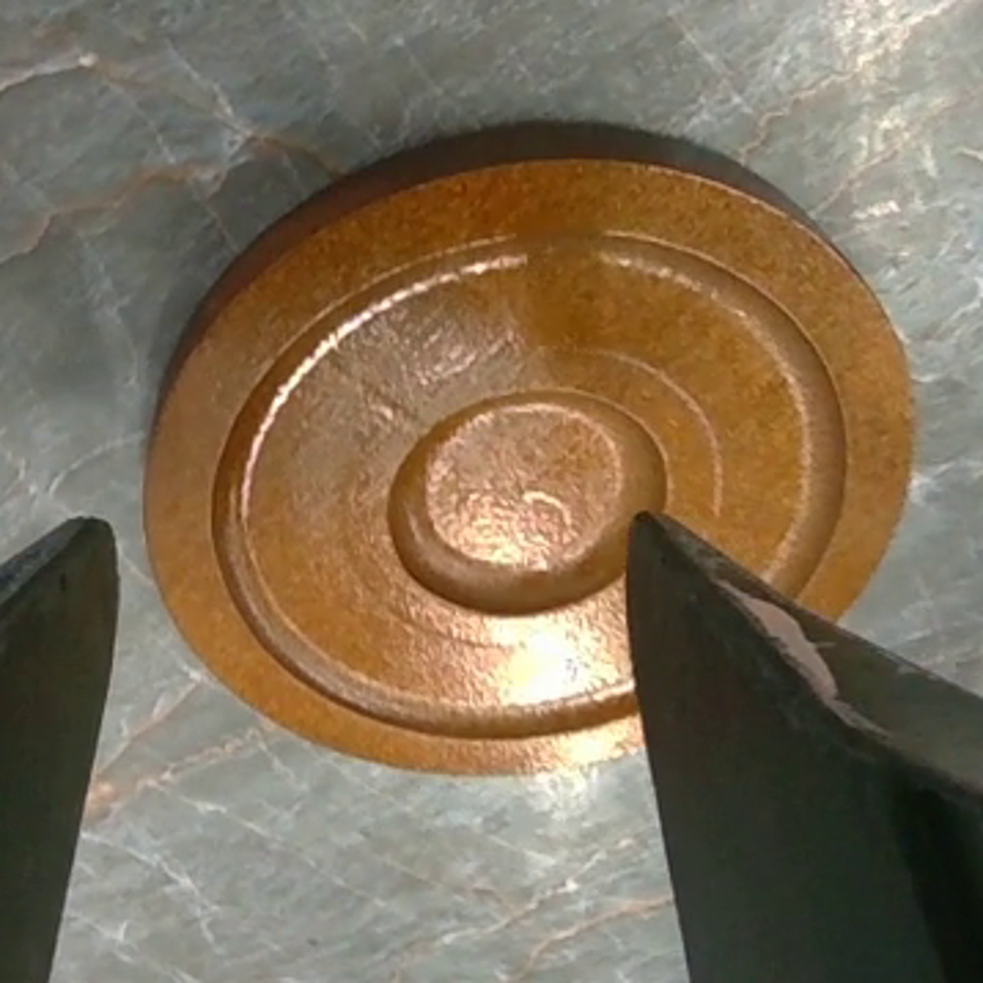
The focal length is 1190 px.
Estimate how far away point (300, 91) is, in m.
0.145
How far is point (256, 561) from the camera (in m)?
0.171
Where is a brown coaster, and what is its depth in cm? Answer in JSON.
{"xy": [545, 341], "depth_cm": 15.7}
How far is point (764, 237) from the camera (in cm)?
15.1
